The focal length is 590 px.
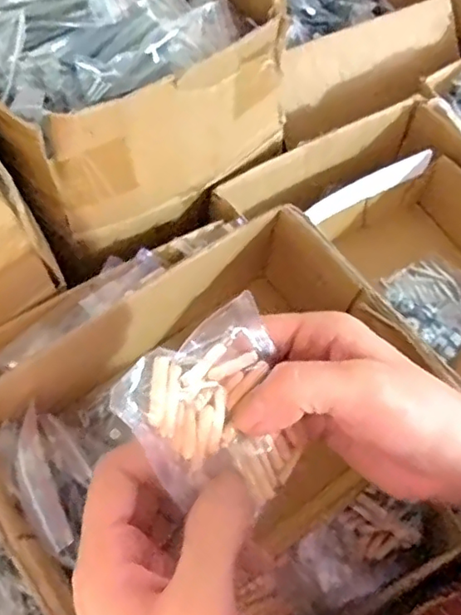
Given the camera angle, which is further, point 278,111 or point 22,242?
point 278,111

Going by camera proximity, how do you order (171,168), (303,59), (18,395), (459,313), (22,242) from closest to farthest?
1. (18,395)
2. (22,242)
3. (171,168)
4. (459,313)
5. (303,59)

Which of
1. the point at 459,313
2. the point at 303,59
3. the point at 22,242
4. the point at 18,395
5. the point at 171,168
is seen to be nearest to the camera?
the point at 18,395

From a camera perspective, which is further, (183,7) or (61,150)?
(183,7)

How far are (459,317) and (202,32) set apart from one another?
33.5 centimetres

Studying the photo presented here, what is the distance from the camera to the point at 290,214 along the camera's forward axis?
1.273 ft

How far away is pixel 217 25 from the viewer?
51.4 centimetres

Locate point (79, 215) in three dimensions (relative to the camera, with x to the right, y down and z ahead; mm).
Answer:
(-125, -76, 478)

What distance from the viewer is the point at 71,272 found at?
546mm

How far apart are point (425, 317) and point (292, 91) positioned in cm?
27.9

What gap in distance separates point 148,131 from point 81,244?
12.0 cm

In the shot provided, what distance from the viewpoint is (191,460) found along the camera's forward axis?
0.256 meters

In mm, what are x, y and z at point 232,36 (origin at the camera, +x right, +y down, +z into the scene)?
(1, -234, 519)

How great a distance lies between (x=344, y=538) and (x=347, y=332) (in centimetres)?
18.9

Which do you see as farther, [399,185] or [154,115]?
[399,185]

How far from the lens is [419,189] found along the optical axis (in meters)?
0.577

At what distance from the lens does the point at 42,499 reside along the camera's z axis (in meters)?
0.306

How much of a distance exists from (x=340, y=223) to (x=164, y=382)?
1.247 feet

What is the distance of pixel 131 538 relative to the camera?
0.770ft

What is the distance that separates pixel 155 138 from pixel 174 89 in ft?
0.129

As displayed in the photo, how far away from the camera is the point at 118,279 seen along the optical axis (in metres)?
0.464

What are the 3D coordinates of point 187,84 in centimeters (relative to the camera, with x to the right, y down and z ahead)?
(-3.3, -16.7, 44.6)

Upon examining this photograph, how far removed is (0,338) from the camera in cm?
45.2
